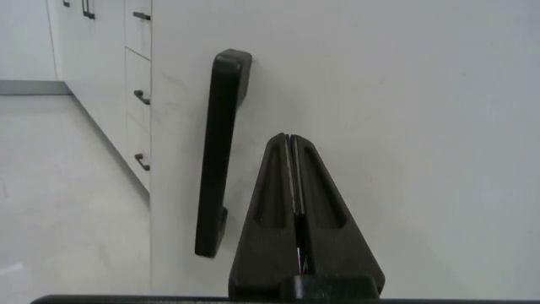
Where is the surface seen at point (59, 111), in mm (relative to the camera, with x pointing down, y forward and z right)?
(-265, 1759, -1332)

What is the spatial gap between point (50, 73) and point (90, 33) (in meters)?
0.844

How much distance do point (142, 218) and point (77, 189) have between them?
33.2 cm

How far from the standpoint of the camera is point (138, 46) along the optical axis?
815 mm

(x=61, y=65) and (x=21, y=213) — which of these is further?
(x=61, y=65)

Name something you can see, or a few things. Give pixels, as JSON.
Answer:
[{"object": "handle", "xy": [221, 152]}]

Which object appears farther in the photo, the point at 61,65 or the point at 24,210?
the point at 61,65

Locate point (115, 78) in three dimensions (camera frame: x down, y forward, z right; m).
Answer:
(-0.278, 1.031, -0.571)

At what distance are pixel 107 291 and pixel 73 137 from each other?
3.629 feet

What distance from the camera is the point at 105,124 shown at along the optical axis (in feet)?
4.111

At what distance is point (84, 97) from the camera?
147.2 centimetres

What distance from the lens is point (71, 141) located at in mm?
1479

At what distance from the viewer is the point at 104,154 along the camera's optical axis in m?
1.408

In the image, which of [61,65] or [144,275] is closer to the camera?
[144,275]

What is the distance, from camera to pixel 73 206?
3.384 feet

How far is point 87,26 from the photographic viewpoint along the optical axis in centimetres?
122.6

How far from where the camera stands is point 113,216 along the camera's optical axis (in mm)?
1019

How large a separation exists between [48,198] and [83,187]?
0.120 m
